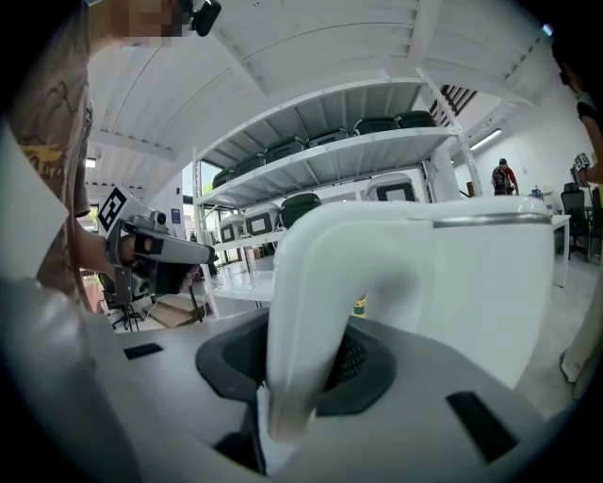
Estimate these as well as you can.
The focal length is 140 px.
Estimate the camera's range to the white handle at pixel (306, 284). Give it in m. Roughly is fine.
0.06 m
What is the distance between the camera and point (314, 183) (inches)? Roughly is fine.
50 in
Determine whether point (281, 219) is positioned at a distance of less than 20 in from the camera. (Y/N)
N
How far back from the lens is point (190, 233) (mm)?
3856 mm
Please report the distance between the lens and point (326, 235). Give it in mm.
64 mm
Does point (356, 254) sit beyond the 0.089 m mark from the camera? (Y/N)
N
